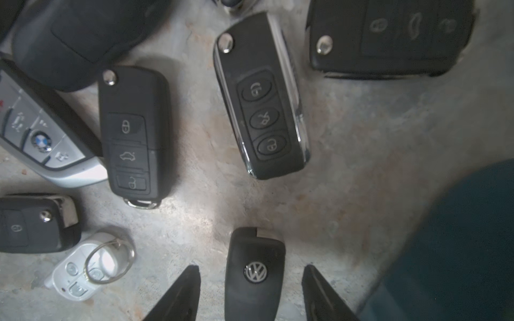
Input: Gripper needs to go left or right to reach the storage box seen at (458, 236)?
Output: Going by the photo, right.
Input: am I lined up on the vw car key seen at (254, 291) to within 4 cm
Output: yes
